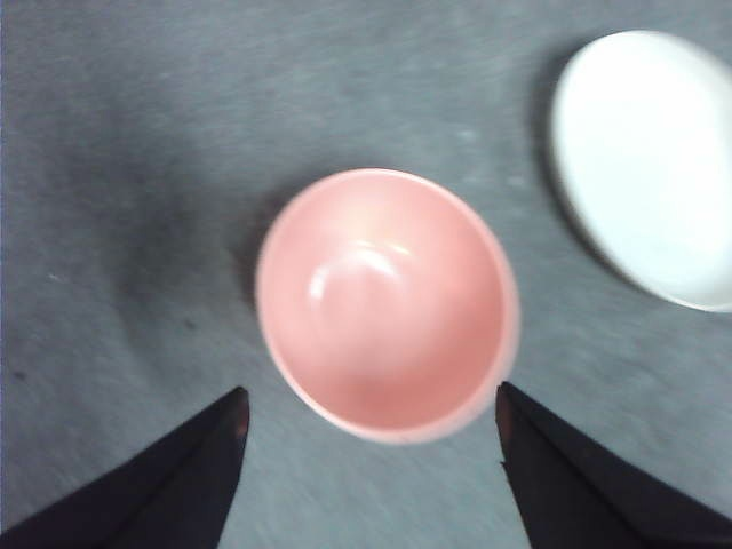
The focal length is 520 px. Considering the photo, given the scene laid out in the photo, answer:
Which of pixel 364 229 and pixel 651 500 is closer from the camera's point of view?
pixel 651 500

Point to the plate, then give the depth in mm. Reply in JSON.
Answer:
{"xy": [646, 160], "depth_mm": 375}

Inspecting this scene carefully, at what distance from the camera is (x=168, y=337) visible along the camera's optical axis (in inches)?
9.92

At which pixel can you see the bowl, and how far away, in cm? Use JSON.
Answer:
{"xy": [387, 302], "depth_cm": 28.5}

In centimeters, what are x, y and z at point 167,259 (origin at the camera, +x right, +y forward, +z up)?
(-10.3, 26.0, 0.8)

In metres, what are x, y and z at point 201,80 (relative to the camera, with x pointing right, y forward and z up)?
(-0.095, 0.287, 0.107)

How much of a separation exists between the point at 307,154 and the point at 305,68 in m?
0.056

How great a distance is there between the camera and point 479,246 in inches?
10.29

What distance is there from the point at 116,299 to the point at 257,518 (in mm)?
124

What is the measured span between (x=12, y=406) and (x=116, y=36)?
0.193 meters

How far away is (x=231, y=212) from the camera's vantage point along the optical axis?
0.904 feet

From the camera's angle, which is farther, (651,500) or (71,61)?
(71,61)

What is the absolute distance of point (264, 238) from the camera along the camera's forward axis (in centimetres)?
27.9

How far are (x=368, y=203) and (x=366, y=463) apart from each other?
5.28 inches

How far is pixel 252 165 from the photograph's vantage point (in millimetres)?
285

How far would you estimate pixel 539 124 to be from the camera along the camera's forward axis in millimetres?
356

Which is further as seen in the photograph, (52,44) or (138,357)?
(52,44)

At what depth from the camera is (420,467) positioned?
277 mm

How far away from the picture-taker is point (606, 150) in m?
0.366
